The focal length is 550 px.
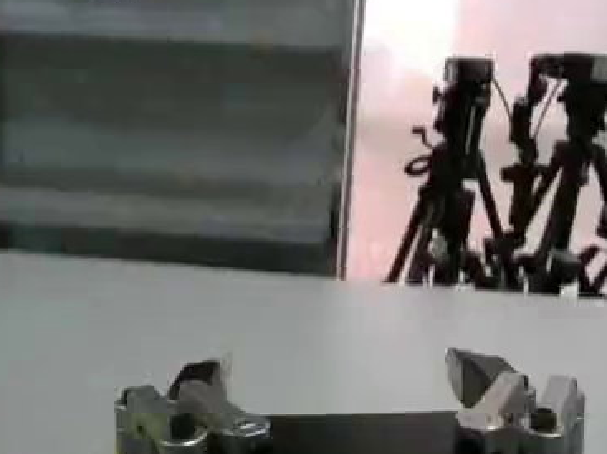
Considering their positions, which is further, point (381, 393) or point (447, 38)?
point (447, 38)

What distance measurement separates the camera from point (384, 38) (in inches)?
56.83

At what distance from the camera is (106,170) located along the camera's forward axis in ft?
4.67

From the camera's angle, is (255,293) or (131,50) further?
(131,50)

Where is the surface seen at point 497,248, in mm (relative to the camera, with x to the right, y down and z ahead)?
(409, 46, 1134)

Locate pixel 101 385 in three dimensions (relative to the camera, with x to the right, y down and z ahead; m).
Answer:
(-0.143, 0.113, 0.392)

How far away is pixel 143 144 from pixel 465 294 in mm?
1066

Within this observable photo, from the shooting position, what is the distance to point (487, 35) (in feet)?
4.79

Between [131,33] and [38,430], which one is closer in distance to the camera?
[38,430]

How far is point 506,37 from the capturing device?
146.1cm

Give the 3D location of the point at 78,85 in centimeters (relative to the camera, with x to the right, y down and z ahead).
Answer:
(-56.2, -35.4, 141.6)

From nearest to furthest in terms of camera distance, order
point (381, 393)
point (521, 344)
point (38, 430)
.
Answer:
1. point (38, 430)
2. point (381, 393)
3. point (521, 344)

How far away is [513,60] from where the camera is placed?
1.47 meters

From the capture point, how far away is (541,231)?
117.9 cm

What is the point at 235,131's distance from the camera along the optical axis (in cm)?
139.7

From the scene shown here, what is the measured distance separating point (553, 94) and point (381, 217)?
51.7cm

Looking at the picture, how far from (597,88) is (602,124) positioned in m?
0.07

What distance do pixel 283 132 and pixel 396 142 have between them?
0.30 meters

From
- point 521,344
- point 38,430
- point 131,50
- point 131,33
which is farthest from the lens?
point 131,50

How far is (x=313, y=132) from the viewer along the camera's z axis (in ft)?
4.51

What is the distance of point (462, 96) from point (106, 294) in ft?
2.58

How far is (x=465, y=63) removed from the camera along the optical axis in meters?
1.00

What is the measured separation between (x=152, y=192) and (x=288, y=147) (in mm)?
353
